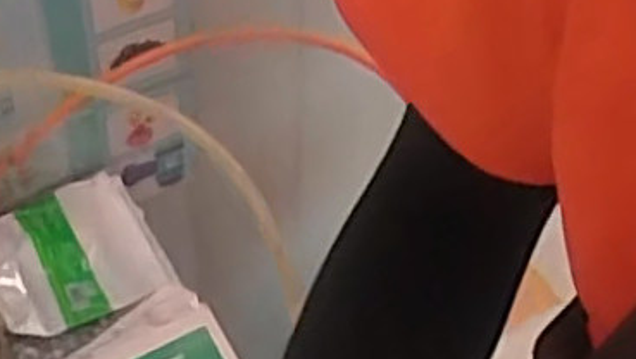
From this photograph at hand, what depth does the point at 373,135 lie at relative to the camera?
1.13 meters

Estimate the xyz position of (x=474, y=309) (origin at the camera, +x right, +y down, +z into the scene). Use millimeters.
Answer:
(76, 63, 532)

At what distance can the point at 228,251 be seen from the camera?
111.9 cm

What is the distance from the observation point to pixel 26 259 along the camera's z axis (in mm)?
881

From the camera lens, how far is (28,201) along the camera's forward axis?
0.95m

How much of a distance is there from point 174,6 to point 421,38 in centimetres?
47.4

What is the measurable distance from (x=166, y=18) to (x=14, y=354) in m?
0.29

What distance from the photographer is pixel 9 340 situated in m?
0.82

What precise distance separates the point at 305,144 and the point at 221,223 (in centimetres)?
11.9

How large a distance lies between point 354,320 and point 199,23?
41.4 centimetres

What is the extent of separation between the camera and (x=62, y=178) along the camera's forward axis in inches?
37.41

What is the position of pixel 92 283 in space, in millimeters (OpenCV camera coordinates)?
(-185, 85, 869)

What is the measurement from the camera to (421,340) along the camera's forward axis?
1.743 feet

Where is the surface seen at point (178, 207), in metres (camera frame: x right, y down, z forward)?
(-0.138, 0.028, 1.057)

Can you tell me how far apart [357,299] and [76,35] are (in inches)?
15.53

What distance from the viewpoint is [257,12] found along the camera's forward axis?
2.910ft

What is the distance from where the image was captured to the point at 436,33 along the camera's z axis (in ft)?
1.32
